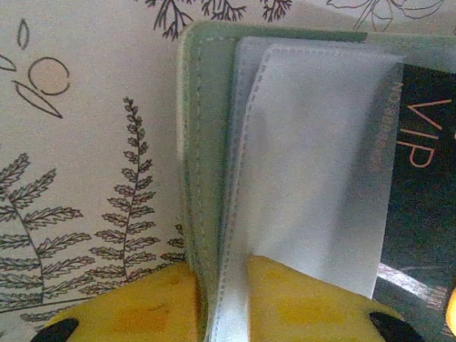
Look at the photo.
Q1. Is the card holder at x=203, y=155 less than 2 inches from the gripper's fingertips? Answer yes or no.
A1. yes

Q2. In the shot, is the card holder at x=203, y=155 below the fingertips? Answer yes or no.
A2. no

